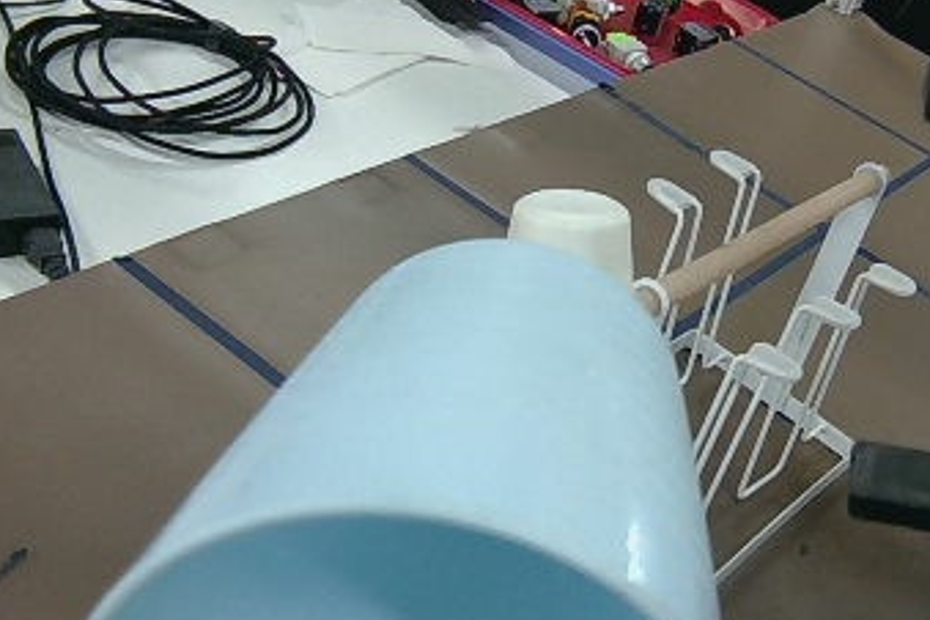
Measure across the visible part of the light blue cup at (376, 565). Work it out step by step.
True size ≈ 7.3 cm
Edges: (92, 615), (700, 509)
Apparent size = sqrt((700 - 92)^2 + (615 - 509)^2) = 617 px
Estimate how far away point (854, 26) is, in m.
1.408
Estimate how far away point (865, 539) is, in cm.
72.3
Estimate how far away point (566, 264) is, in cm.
20.5
